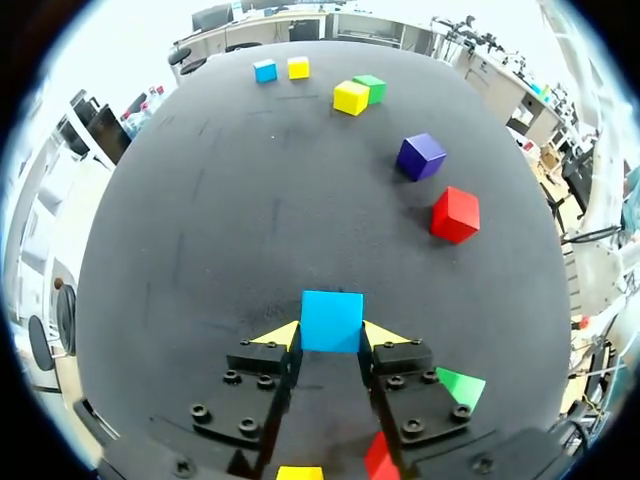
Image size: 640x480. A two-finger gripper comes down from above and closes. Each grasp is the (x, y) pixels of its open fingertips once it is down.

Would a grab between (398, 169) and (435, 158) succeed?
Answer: Yes

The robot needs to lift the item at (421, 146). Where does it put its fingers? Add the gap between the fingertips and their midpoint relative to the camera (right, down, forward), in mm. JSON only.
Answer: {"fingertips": [[395, 147], [429, 185]], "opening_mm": 51, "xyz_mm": [76, -73, 175]}

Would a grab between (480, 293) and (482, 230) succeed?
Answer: No

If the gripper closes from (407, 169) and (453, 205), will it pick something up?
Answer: No

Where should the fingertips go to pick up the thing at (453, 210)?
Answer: [[427, 199], [473, 237]]

